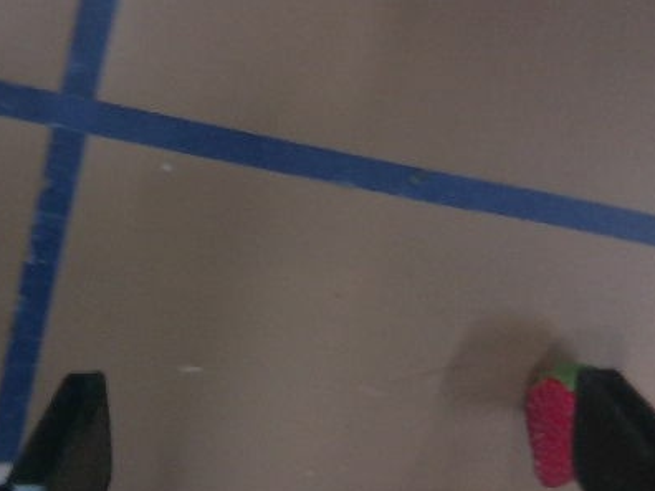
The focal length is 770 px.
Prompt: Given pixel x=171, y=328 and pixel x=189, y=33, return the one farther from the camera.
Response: pixel x=171, y=328

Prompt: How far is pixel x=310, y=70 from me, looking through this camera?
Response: 21.1 cm

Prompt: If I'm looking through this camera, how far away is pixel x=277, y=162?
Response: 21.9 cm

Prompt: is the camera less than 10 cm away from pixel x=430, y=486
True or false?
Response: false

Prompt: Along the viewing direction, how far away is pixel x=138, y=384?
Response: 23.8 cm

